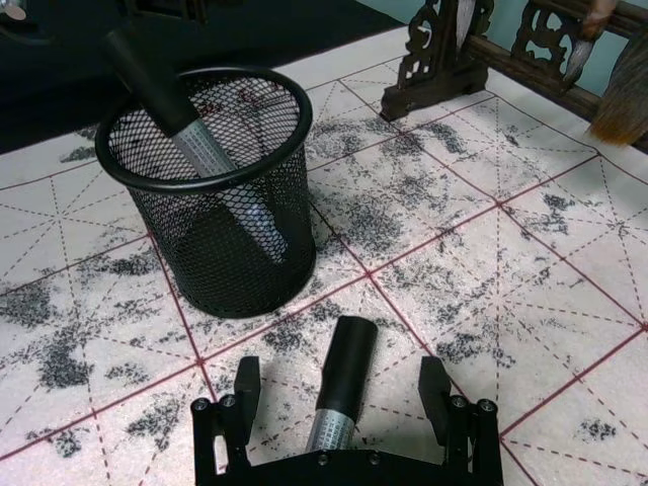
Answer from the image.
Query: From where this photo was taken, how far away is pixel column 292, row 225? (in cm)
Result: roughly 18.3 cm
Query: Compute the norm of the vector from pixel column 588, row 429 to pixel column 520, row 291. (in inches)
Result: roughly 2.8 in
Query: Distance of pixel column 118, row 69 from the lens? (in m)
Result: roughly 0.162 m
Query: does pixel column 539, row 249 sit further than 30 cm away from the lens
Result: no
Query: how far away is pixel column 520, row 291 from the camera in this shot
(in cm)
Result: roughly 21.3 cm
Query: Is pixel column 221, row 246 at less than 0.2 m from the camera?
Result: yes
